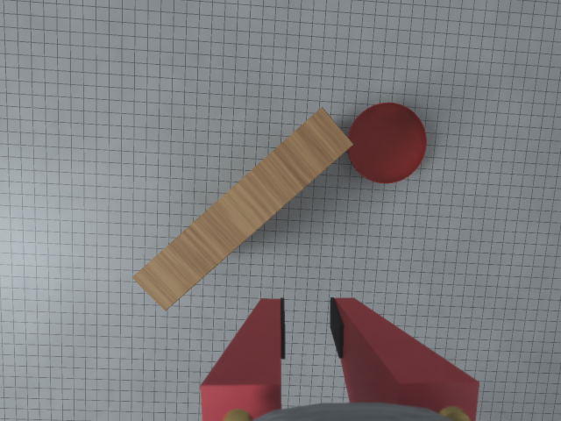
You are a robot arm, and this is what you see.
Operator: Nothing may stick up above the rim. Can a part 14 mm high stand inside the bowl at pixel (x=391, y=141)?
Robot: yes
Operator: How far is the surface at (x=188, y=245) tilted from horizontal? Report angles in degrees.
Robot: 0
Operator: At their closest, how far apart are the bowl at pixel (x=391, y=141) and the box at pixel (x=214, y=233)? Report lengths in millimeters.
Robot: 27
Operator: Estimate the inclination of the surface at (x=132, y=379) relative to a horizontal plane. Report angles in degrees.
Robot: 0
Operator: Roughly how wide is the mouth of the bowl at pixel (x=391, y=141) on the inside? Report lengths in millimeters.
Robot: 95
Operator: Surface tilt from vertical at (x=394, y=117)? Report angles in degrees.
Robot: 58
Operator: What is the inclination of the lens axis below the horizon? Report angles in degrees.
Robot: 83
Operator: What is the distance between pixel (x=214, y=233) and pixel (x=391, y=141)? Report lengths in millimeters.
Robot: 271
